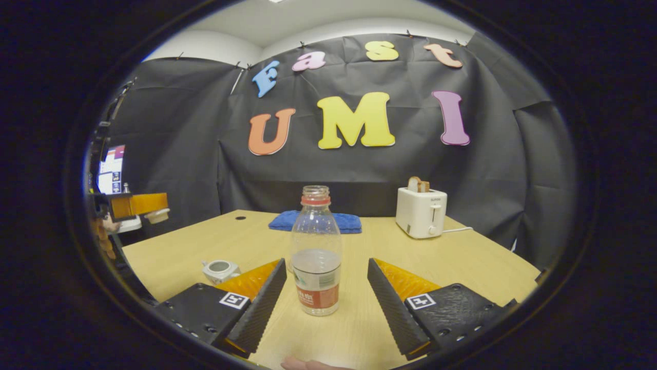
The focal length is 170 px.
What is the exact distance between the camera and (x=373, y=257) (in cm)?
35.3

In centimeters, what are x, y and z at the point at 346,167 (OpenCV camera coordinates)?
(6.9, -10.5, 67.9)

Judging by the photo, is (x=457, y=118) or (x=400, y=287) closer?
(x=400, y=287)

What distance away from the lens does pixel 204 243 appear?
368mm

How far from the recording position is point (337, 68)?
2.191 ft

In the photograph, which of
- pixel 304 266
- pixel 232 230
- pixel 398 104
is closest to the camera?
pixel 304 266

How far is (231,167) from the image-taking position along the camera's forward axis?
88.7 cm

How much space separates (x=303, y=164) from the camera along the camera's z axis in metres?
0.744

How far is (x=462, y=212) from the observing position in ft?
1.731

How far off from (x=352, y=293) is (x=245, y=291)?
20.9 cm

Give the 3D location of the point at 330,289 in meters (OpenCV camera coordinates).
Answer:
(0.001, 0.129, 0.158)

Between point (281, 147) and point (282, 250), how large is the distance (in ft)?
1.937

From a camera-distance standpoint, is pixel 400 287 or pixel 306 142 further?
pixel 306 142

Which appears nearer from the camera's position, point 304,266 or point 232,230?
point 304,266

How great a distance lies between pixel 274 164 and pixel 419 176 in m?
0.669

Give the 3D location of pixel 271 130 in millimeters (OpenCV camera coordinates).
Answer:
(-316, -365, 810)

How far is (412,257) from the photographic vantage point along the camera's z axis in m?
0.328

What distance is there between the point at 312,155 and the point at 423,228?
55.5 centimetres

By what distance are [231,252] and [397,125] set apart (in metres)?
0.750

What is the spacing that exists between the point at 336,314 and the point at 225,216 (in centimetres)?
73.2

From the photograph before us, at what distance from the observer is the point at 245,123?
0.894m

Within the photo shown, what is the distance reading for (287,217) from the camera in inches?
23.99

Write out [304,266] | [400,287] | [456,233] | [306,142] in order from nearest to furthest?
[400,287]
[304,266]
[456,233]
[306,142]
